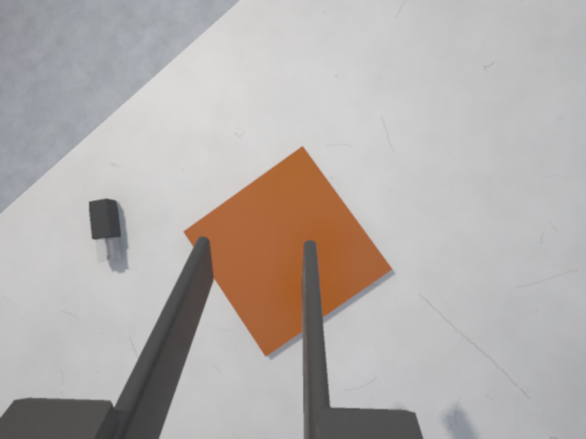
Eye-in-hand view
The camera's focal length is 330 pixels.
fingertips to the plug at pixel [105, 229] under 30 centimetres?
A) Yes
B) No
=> A
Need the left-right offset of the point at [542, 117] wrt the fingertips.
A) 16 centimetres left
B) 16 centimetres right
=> B
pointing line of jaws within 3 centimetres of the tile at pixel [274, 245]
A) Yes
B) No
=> B
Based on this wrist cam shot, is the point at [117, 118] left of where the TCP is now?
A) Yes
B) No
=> A
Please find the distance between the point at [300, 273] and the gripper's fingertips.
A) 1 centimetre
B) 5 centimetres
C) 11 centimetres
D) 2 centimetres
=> C
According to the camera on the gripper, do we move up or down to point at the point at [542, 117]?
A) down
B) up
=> B
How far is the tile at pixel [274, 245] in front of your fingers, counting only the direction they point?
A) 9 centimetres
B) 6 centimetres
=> A
